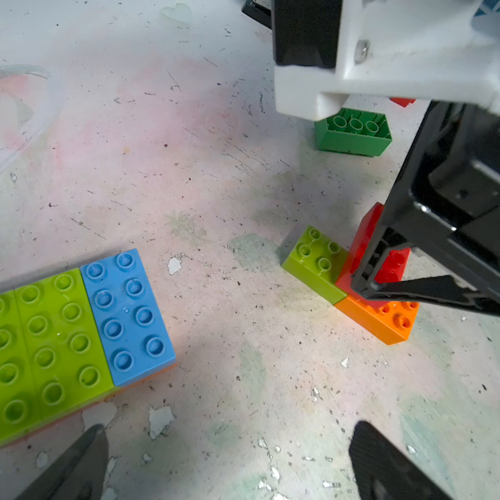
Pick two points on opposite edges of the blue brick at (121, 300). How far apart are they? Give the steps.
Actual size ~ 6.4 cm
Endpoints: (107, 257), (147, 376)
Apparent size = sqrt((147 - 107)**2 + (376 - 257)**2) = 126 px
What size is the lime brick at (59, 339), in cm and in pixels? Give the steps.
Actual size ~ 6.4 cm
Endpoints: (42, 280), (79, 407)
Apparent size = sqrt((79 - 42)**2 + (407 - 280)**2) = 132 px
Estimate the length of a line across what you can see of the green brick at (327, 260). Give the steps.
Actual size ~ 3.5 cm
Endpoints: (309, 286), (339, 245)
Apparent size = sqrt((339 - 309)**2 + (286 - 245)**2) = 51 px
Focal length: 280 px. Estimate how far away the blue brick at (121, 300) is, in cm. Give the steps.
Depth = focal length * actual size / apparent size = 280 * 6.4 / 126 = 14.2 cm
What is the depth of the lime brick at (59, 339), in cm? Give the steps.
Depth = focal length * actual size / apparent size = 280 * 6.4 / 132 = 13.6 cm
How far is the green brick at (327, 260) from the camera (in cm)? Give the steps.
Depth = focal length * actual size / apparent size = 280 * 3.5 / 51 = 19.2 cm
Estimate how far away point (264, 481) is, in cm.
16.2
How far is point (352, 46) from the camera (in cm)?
9.4
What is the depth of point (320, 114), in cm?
10.9
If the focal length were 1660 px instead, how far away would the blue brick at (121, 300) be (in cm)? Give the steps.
Depth = focal length * actual size / apparent size = 1660 * 6.4 / 126 = 84.3 cm
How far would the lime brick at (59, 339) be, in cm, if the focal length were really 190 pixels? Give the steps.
Depth = focal length * actual size / apparent size = 190 * 6.4 / 132 = 9.2 cm
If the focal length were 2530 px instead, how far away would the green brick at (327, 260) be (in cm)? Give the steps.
Depth = focal length * actual size / apparent size = 2530 * 3.5 / 51 = 173.6 cm
